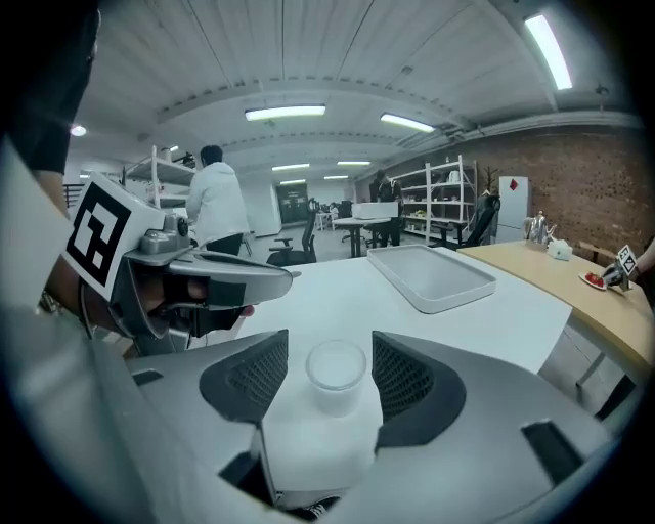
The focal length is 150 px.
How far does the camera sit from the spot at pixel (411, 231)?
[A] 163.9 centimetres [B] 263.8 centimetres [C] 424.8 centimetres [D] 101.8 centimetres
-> [C] 424.8 centimetres
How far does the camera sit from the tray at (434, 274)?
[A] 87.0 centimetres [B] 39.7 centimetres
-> [B] 39.7 centimetres
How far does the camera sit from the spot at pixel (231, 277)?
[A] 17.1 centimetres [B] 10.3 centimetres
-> [B] 10.3 centimetres
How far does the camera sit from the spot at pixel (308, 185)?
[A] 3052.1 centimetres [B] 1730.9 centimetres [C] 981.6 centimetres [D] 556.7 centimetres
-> [D] 556.7 centimetres
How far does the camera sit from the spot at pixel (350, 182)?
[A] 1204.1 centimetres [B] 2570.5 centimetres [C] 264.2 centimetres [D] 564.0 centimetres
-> [D] 564.0 centimetres
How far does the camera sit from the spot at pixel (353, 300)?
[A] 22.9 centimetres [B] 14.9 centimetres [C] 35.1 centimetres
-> [C] 35.1 centimetres
